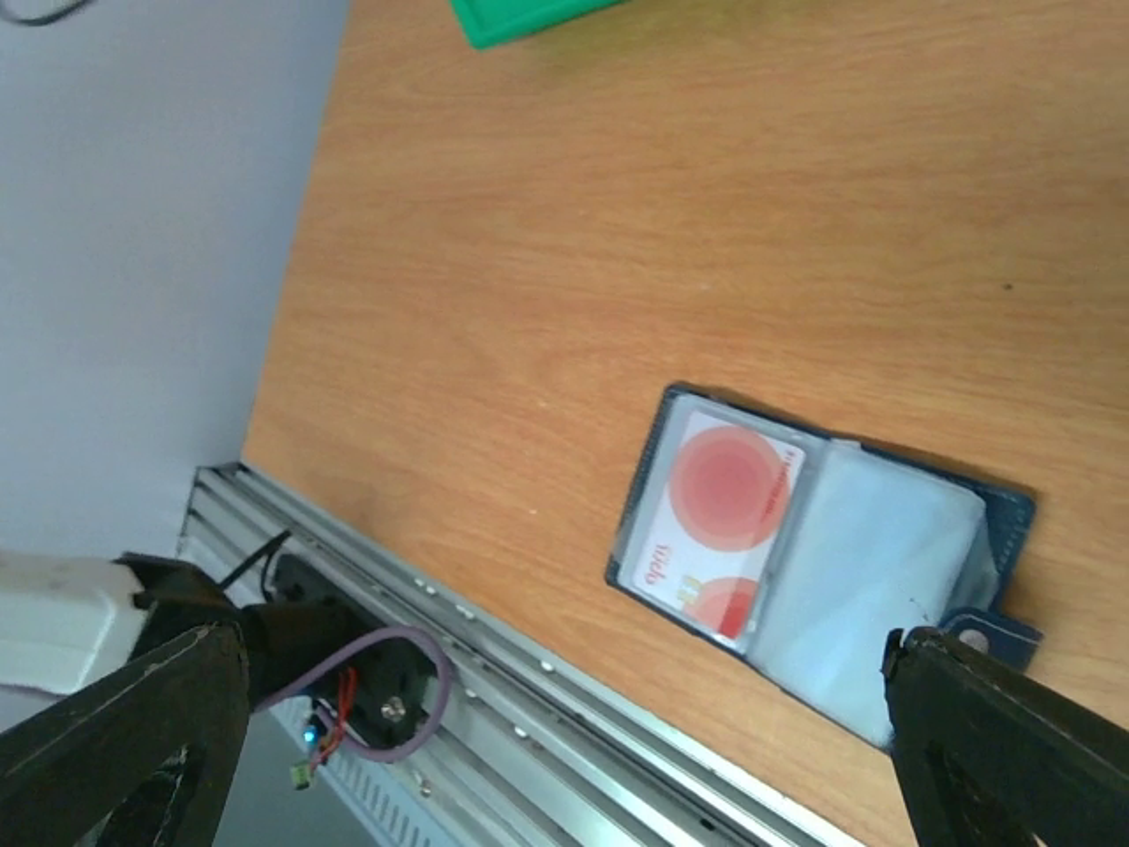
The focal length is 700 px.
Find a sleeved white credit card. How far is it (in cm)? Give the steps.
Pixel: (711, 524)
Edge pixels: (674, 611), (742, 425)
Size in the image = sqrt((742 - 674)**2 + (611 - 425)**2) = 198 px
Physical size ~ 8.7 cm
Depth = focal length * physical size / size in the image = 700 * 8.7 / 198 = 30.8 cm
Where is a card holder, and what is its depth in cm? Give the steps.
Pixel: (789, 542)
Edge pixels: (623, 514), (1033, 645)
Size in the image = sqrt((1033 - 623)**2 + (645 - 514)**2) = 430 px
Physical size ~ 16.8 cm
Depth = focal length * physical size / size in the image = 700 * 16.8 / 430 = 27.3 cm
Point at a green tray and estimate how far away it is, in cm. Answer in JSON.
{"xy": [487, 30], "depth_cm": 42.7}
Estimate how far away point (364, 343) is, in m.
0.530
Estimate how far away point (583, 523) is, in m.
0.365
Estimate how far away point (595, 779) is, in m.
0.338
